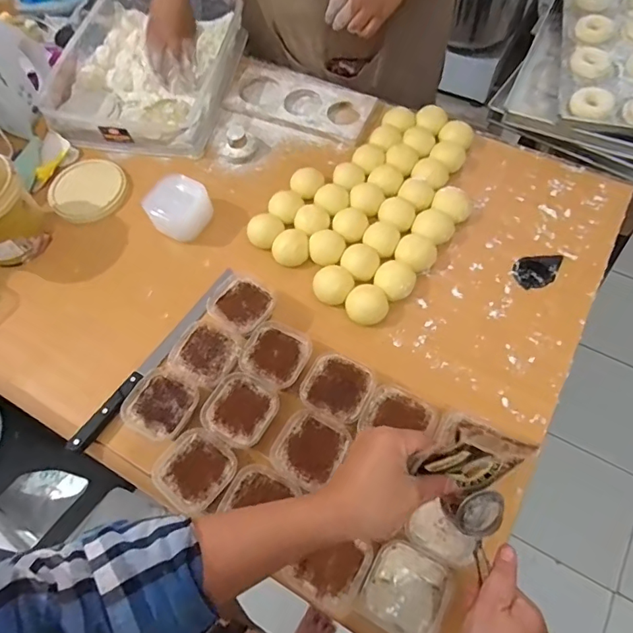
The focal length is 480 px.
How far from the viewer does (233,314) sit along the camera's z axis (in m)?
0.622

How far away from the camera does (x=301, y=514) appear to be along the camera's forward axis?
1.127 feet

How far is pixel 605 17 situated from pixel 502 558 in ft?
3.045

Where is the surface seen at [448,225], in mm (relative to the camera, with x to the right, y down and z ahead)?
(194, -135, 701)

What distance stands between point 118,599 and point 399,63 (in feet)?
3.075

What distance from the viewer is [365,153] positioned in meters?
0.772

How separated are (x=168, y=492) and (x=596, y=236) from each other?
0.671 meters

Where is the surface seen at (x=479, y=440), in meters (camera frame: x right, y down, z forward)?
(0.120, 0.092, 0.352)

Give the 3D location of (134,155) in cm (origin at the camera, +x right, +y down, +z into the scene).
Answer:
(-31.1, -27.4, 81.2)

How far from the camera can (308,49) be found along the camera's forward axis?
87.9 centimetres

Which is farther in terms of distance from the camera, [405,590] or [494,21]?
[494,21]

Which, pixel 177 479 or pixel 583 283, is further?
pixel 583 283

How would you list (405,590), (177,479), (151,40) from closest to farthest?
(405,590)
(177,479)
(151,40)

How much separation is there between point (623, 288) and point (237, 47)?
1.422m

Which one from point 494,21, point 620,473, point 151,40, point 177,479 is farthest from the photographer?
point 494,21

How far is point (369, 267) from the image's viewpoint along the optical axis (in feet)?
2.208

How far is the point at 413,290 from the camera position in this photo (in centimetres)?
66.6

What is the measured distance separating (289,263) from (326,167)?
19.1 cm

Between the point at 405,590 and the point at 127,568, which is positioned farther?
the point at 405,590

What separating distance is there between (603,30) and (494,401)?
71.5 cm

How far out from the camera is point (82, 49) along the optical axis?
0.892 m

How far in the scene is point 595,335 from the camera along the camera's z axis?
5.357 ft

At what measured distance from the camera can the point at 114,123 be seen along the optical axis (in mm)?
827
